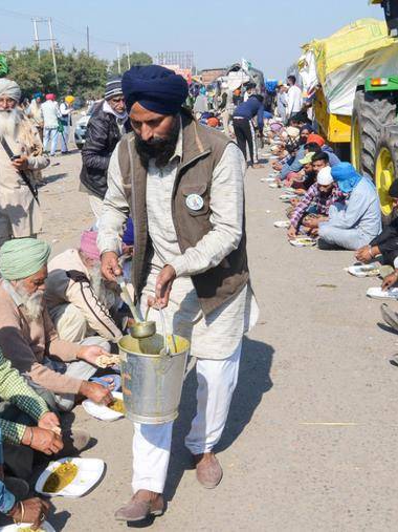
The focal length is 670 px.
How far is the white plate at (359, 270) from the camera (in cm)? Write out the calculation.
Edge pixels: (345, 270), (379, 268)
Actual span ≈ 35.1 cm
Span in the image = sqrt((379 - 345)^2 + (270 - 268)^2) = 34 px
Depth = focal length * actual span / span in the image = 670 * 35.1 / 34 = 691.7 cm
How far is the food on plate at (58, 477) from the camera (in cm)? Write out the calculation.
Edge pixels: (42, 491), (76, 465)
Actual span ≈ 22.1 cm
Span in the image = sqrt((76 - 42)^2 + (491 - 465)^2) = 43 px
Depth = focal length * actual span / span in the image = 670 * 22.1 / 43 = 344.3 cm
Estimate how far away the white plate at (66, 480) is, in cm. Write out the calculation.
Edge pixels: (39, 475), (102, 478)
Actual span ≈ 33.0 cm
Span in the image = sqrt((102 - 39)^2 + (478 - 475)^2) = 63 px
Depth = focal length * actual span / span in the image = 670 * 33.0 / 63 = 351.0 cm
